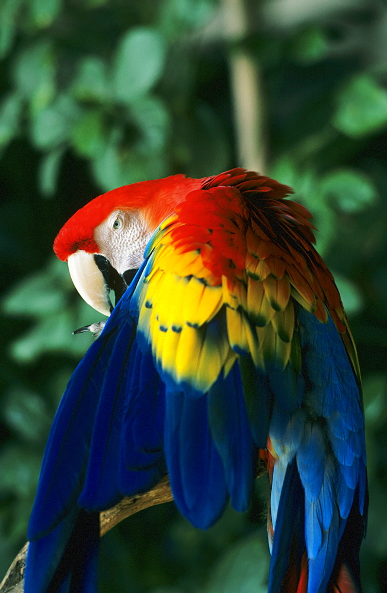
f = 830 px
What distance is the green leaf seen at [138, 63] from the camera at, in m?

Looks like 0.858 m.

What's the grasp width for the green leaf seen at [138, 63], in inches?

I'd put it at 2.0 in.

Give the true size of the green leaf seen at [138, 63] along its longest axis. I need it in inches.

Roughly 3.1 in at its longest.

